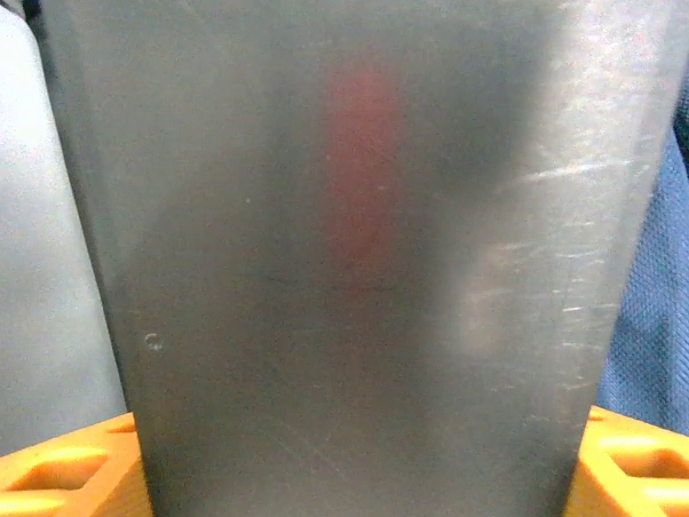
The grey metal case at pixel [348, 272] has a depth from the camera of 53 mm.
From the lens, pixel [362, 14] is about 43 mm away.
Between pixel [635, 183] and pixel [28, 262], the object deeper in the scene is pixel [28, 262].
The depth of pixel [37, 267] is 223 mm.
From the lens, pixel [472, 488] is about 64 mm away.
Straight-line distance, pixel [635, 183] to the grey metal case at pixel [348, 272]: 34 mm.
From the viewpoint of this photo, pixel [434, 151] is 48 mm away.
Measured from the camera, pixel [244, 435] is 62 mm away.
